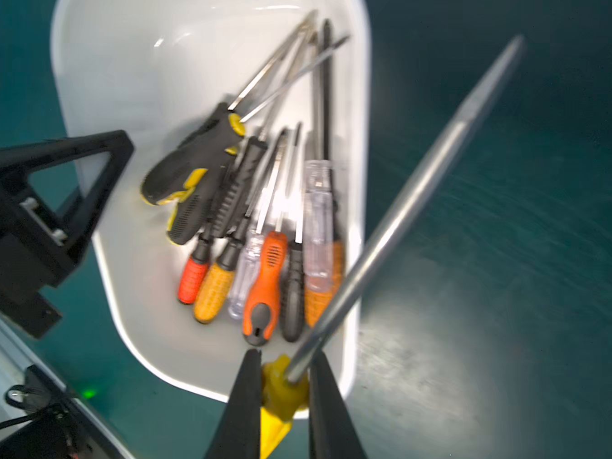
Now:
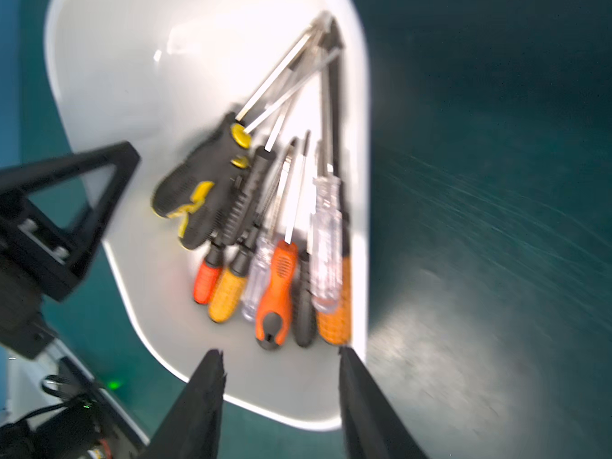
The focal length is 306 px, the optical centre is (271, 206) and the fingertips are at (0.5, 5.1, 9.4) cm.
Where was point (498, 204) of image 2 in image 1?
[496, 192]
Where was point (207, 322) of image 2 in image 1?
[191, 323]
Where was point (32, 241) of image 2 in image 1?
[32, 219]
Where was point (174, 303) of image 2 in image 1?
[157, 304]
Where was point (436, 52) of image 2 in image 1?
[439, 45]
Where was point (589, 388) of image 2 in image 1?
[586, 370]
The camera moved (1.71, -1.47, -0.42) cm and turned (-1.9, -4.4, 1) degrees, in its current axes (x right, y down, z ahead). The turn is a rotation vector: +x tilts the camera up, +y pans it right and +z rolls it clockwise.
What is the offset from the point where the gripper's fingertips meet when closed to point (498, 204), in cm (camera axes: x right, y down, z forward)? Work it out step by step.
Match in image 1: (496, 192)
Lens distortion: small
With the camera's turn undone = (496, 192) rotated by (1.9, 4.4, -1) degrees = (535, 176)
Shift in x = 535 - 498 = 37 px
Pixels from centre = 535 - 271 = 264 px
Depth = (focal length * move right - pixels from centre * move ahead) / shift = (306 * 1.71 - 264 * (-0.42)) / 37 = (523.26 - (-110.88)) / 37 = 634.14 / 37 = 17.1 cm
Right of the camera = (x - centre x) * depth / focal length = (498 - 271) * 17.1 / 306 = 12.7 cm
Down from the camera = (y - centre y) * depth / focal length = (204 - 206) * 17.1 / 306 = -0.1 cm
From the fingertips = (right, down, depth) - fingertips = (12.7, -0.1, 17.1) - (0.5, 5.1, 9.4) = (12.2, -5.2, 7.7) cm
Between the fingers? no
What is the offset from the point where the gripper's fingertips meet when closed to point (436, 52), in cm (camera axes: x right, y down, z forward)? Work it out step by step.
Match in image 1: (439, 45)
Lens distortion: small
With the camera's turn undone = (439, 45) rotated by (1.9, 4.4, -1) degrees = (471, 20)
Shift in x = 471 - 436 = 35 px
Pixels from centre = 471 - 271 = 200 px
Depth = (focal length * move right - pixels from centre * move ahead) / shift = (306 * 1.71 - 200 * (-0.42)) / 35 = (523.26 - (-84)) / 35 = 607.26 / 35 = 17.4 cm
Right of the camera ≈ 9.4 cm
Down from the camera ≈ -8.1 cm
From the fingertips = (right, down, depth) - fingertips = (9.4, -8.1, 17.4) - (0.5, 5.1, 9.4) = (8.9, -13.2, 8.0) cm
Between the fingers? no
